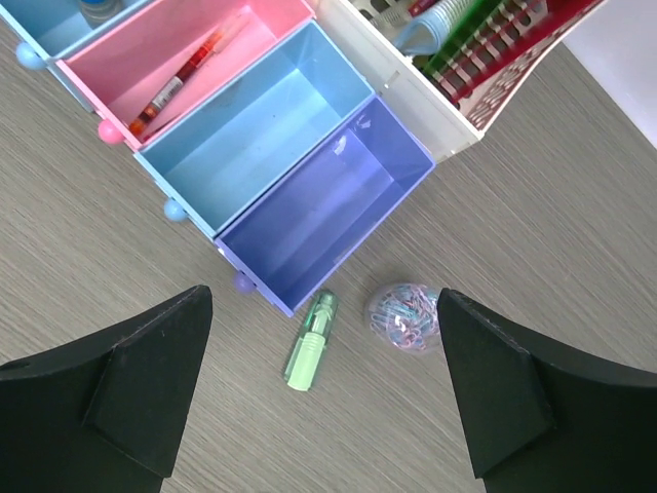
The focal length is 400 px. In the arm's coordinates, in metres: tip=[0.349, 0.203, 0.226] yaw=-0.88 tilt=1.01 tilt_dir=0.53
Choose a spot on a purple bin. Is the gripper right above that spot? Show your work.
Purple bin: pixel (311, 220)
Spot straight below the gripper: (278, 294)
Error right in the picture ≈ 0.037 m
Error up in the picture ≈ 0.065 m
Picture right, in the arm's axes = (cos(yaw), sin(yaw)) = (cos(-0.88), sin(-0.88)) = (0.637, -0.771)
Picture up, in the arm's axes = (-sin(yaw), cos(yaw)) = (0.771, 0.637)
Move = error right × picture right + error up × picture up = 0.037 × (0.637, -0.771) + 0.065 × (0.771, 0.637) = (0.074, 0.013) m
Target = tip + move = (0.349, 0.203) + (0.074, 0.013) = (0.423, 0.216) m
Distance to move = √(0.074² + 0.013²) = 0.075 m
Lined up (within 0.02 m)? 0.075 ≥ 0.02, so no
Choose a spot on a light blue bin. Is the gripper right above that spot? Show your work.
Light blue bin: pixel (53, 30)
Spot straight below the gripper: (278, 294)
Error right in the picture ≈ -0.178 m
Error up in the picture ≈ 0.209 m
Picture right, in the arm's axes = (cos(yaw), sin(yaw)) = (cos(-0.88), sin(-0.88)) = (0.637, -0.771)
Picture up, in the arm's axes = (-sin(yaw), cos(yaw)) = (0.771, 0.637)
Move = error right × picture right + error up × picture up = -0.178 × (0.637, -0.771) + 0.209 × (0.771, 0.637) = (0.048, 0.270) m
Target = tip + move = (0.349, 0.203) + (0.048, 0.270) = (0.397, 0.473) m
Distance to move = √(0.048² + 0.270²) = 0.274 m
Lined up (within 0.02 m)? 0.274 ≥ 0.02, so no
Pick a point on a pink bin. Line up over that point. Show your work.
Pink bin: pixel (119, 71)
Spot straight below the gripper: (278, 294)
Error right in the picture ≈ -0.119 m
Error up in the picture ≈ 0.166 m
Picture right, in the arm's axes = (cos(yaw), sin(yaw)) = (cos(-0.88), sin(-0.88)) = (0.637, -0.771)
Picture up, in the arm's axes = (-sin(yaw), cos(yaw)) = (0.771, 0.637)
Move = error right × picture right + error up × picture up = -0.119 × (0.637, -0.771) + 0.166 × (0.771, 0.637) = (0.052, 0.197) m
Target = tip + move = (0.349, 0.203) + (0.052, 0.197) = (0.401, 0.400) m
Distance to move = √(0.052² + 0.197²) = 0.204 m
Already lined up (within 0.02 m)? 0.204 ≥ 0.02, so no
